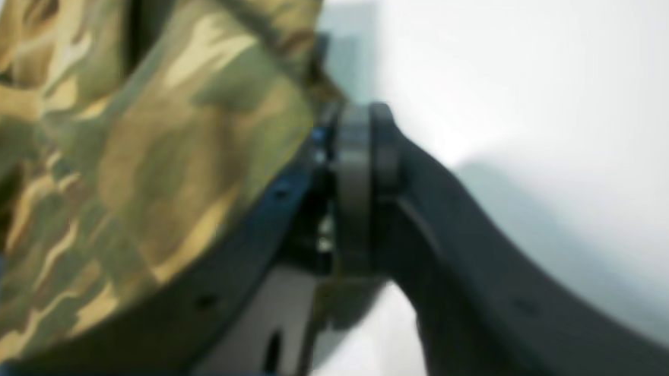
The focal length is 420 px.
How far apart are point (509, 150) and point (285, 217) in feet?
0.28

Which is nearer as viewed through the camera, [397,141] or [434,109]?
[397,141]

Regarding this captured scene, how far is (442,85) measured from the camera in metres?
0.15

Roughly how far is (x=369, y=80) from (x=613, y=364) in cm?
13.2

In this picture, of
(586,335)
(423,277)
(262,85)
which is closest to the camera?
(586,335)

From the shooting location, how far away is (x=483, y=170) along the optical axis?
134 millimetres

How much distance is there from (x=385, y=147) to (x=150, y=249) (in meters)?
0.08

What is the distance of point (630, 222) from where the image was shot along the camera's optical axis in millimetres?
109

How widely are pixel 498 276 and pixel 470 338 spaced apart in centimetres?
1.0

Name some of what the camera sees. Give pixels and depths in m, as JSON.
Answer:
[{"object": "camouflage cloth", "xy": [141, 150], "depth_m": 0.132}]

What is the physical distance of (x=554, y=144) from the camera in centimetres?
12.2

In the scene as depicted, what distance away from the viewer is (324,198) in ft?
0.31

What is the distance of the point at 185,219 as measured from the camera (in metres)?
0.13

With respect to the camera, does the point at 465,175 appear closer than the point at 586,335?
No

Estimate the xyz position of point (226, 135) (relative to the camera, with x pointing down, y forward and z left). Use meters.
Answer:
(-0.016, 0.124, 0.032)

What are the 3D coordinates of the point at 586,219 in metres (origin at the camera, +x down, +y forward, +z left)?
(0.009, 0.115, -0.072)

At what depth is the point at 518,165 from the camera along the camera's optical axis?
0.13 m

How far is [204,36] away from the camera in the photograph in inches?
5.17
